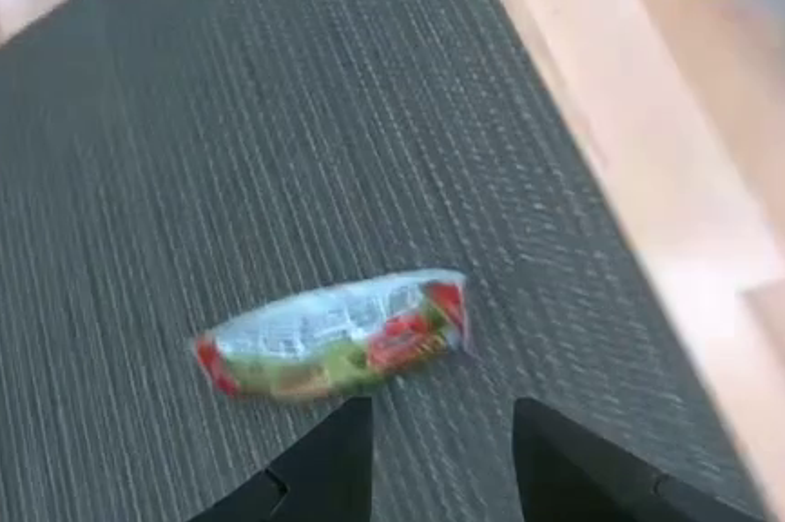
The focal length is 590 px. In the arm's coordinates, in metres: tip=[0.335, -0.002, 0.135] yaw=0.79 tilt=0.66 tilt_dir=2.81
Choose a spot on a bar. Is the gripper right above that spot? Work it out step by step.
Bar: pixel (332, 338)
Spot straight below the gripper: (525, 441)
Offset right in the image ≈ -0.076 m
Offset up in the image ≈ 0.043 m
Image right, in the arm's axes = (cos(yaw), sin(yaw)) = (cos(0.79), sin(0.79)) = (0.704, 0.710)
Image up, in the arm's axes = (-sin(yaw), cos(yaw)) = (-0.710, 0.704)
Move = offset right * image right + offset up * image up = -0.076 * (0.704, 0.710) + 0.043 * (-0.710, 0.704) = (-0.084, -0.024) m
Target = tip + move = (0.335, -0.002) + (-0.084, -0.024) = (0.251, -0.026) m
Distance to move = sqrt((-0.084)^2 + (-0.024)^2) = 0.087 m
Lined up (within 0.02 m)? 0.087 >= 0.02, so no
